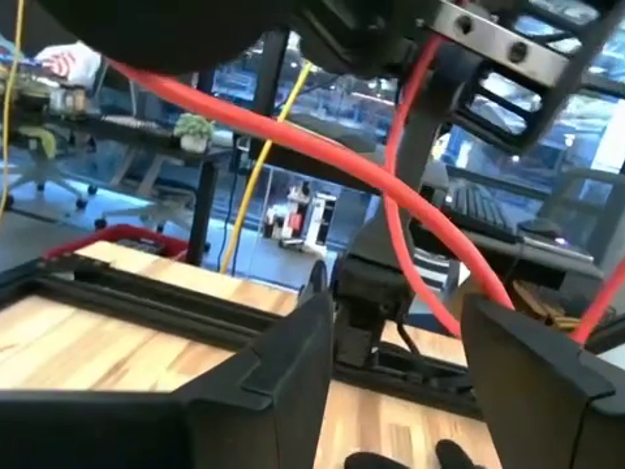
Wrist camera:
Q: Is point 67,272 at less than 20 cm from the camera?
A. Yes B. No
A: B
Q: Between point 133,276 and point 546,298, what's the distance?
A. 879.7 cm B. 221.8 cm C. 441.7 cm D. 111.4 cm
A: D
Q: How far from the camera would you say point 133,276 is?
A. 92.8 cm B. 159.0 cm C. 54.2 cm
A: C
